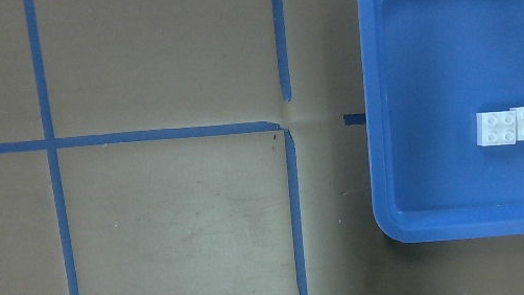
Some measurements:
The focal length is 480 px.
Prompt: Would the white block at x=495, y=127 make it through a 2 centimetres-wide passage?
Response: No

